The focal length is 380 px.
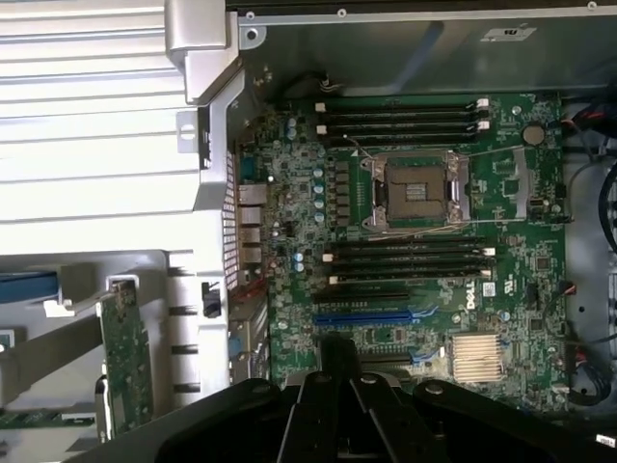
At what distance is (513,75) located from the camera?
31.7 cm

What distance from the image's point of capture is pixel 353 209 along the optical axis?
355 mm

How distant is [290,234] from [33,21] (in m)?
0.329

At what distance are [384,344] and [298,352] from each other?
82mm

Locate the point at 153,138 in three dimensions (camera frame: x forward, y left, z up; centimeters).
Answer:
(37.5, 15.3, 9.7)

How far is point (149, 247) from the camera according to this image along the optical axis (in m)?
0.380

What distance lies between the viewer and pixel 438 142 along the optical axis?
1.154 feet

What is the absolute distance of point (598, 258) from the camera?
1.209 feet

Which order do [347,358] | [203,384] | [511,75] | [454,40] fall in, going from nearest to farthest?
[347,358], [203,384], [454,40], [511,75]

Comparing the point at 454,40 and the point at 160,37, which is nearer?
the point at 454,40

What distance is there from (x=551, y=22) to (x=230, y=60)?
19.2 centimetres

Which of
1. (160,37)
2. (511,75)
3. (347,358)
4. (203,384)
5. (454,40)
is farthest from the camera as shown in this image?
(160,37)

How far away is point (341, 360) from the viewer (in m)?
0.128

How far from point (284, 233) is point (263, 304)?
68mm

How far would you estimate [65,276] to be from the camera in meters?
0.338

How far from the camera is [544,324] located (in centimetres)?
35.8

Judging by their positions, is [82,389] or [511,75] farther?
[82,389]

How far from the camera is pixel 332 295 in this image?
0.354m

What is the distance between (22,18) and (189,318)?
337 millimetres

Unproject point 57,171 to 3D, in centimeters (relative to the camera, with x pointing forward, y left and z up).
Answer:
(37.7, 25.2, 6.5)

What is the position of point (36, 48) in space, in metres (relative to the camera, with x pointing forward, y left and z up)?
(0.370, 0.268, 0.185)

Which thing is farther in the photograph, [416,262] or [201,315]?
[416,262]

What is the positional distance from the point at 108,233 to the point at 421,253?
0.308 m
